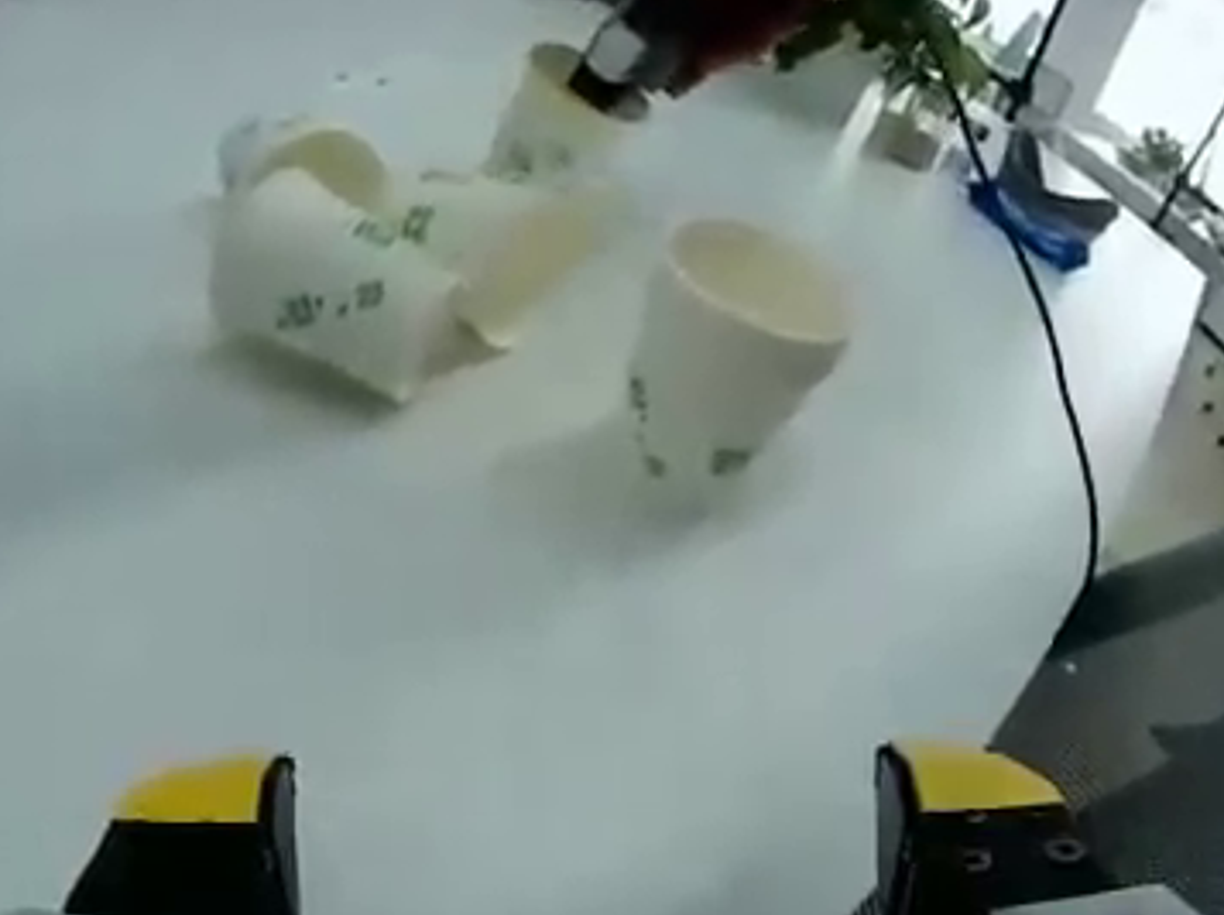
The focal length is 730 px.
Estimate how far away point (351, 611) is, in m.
0.216
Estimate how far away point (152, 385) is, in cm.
25.5
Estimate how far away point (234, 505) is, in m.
0.229
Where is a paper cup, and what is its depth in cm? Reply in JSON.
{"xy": [320, 279], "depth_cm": 24.6}
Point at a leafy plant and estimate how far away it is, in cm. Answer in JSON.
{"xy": [913, 15], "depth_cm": 68.8}
